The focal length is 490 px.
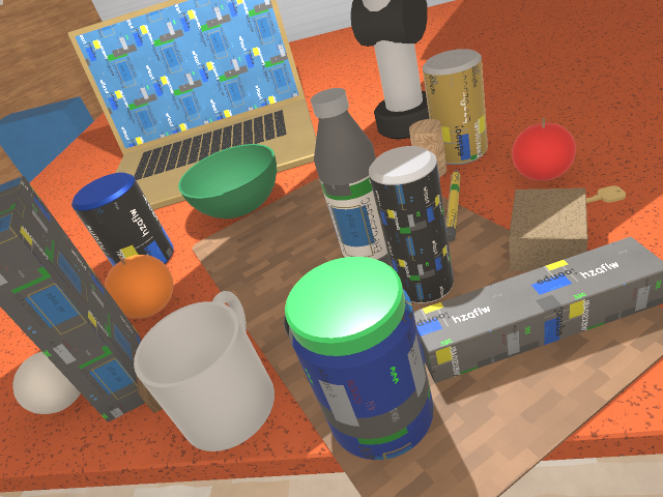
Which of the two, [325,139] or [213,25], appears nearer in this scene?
[325,139]

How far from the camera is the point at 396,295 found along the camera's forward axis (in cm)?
28.0

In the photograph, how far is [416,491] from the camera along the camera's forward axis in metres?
0.317

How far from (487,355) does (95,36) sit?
0.822 metres

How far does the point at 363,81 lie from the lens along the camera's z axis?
92.8 centimetres

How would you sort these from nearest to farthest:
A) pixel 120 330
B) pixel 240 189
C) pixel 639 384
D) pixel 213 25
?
1. pixel 639 384
2. pixel 120 330
3. pixel 240 189
4. pixel 213 25

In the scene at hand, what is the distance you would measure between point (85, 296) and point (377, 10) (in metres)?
0.473

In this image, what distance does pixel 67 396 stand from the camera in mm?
437

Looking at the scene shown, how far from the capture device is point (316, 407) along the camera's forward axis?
386 mm

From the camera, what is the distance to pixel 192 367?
0.422 m

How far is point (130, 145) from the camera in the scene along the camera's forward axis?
0.907m

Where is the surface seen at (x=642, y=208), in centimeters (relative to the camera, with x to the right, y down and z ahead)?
(29.7, -3.8, 47.1)

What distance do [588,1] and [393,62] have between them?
0.562 m

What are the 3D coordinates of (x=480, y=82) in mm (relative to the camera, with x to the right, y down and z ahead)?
(168, -188, 559)

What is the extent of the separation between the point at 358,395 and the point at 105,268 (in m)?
0.467

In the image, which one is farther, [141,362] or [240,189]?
[240,189]

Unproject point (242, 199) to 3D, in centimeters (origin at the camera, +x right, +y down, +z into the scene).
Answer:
(-10.7, -5.9, 59.6)

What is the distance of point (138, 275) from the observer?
49.7 centimetres

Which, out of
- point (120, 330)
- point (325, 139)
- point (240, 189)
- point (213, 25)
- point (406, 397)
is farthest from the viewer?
point (213, 25)

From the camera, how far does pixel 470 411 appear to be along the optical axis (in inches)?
13.81

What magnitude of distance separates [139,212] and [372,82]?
52.9 cm

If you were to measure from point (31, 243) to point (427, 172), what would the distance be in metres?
0.285

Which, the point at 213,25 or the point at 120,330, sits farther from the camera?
the point at 213,25
